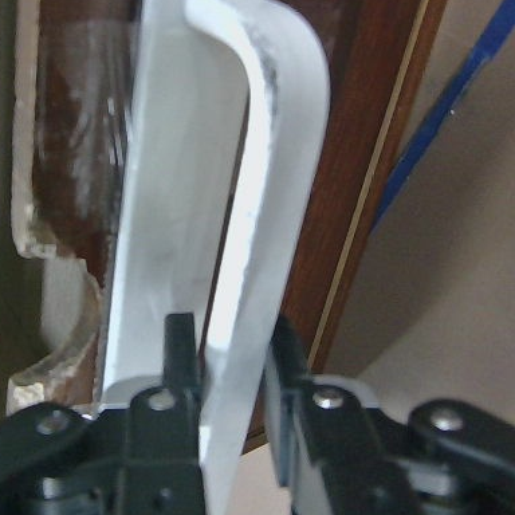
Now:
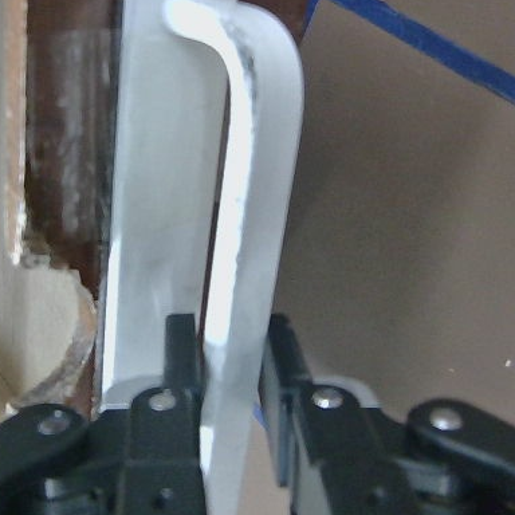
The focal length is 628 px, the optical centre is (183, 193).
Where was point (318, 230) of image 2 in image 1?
[500, 287]
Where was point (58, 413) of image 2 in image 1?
on the gripper
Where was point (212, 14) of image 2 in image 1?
moved
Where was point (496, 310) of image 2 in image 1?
out of view
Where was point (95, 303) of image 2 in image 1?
moved
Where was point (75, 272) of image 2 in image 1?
moved
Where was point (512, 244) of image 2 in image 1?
out of view
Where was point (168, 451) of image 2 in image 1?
on the gripper
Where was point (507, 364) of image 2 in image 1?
out of view
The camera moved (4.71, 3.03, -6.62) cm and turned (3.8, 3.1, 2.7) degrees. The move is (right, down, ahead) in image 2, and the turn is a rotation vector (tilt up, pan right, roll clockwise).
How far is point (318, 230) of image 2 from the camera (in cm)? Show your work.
In image 1: (500, 287)
Lens distortion: small
With the camera's turn undone = (500, 287) rotated by (-3.8, -3.1, -2.7) degrees = (467, 313)
Disparity in x = 467 - 318 = 149 px
Pixels from centre = 467 - 183 = 284 px
Depth = (focal length · move right - pixels from centre · move ahead) / disparity = (628 · 4.71 - 284 · (-6.62)) / 149 = (2957.88 - (-1880.08)) / 149 = 4837.96 / 149 = 32.5 cm
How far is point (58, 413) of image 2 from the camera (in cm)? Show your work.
In image 1: it moves with the camera, so can't triangulate
Depth by eye ≈ 10.7 cm
